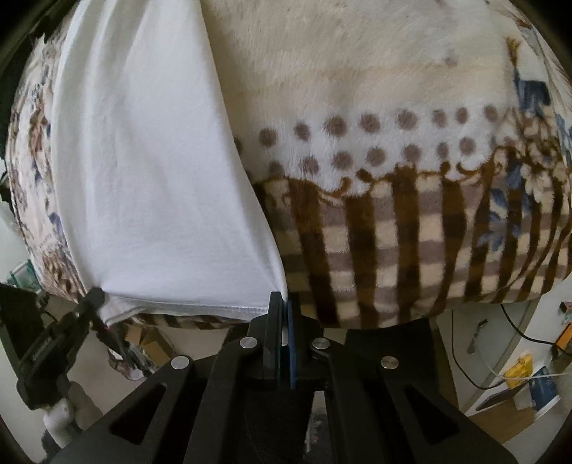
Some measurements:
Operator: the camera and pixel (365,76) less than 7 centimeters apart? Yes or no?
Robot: No
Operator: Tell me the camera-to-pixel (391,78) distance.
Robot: 10.2 centimeters
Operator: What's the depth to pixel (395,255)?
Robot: 15.7 centimeters
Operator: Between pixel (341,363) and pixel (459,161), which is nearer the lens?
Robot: Pixel (341,363)
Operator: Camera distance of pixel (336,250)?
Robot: 16.8 centimeters
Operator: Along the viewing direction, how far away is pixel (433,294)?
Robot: 16.2 centimeters
